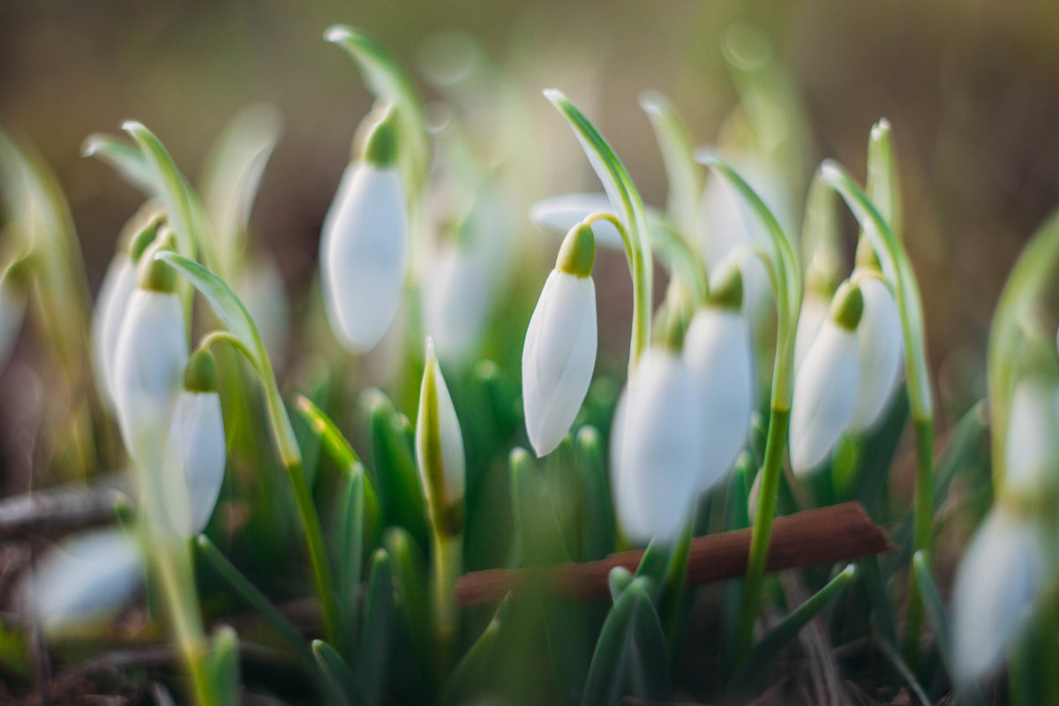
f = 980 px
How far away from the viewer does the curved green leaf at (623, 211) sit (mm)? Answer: 116 mm
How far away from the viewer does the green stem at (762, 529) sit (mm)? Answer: 122 mm
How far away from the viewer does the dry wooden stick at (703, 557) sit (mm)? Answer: 128 mm
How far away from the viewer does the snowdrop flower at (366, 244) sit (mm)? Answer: 133 mm
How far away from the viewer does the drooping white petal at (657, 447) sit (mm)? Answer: 109 mm
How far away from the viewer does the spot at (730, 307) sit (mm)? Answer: 119 mm
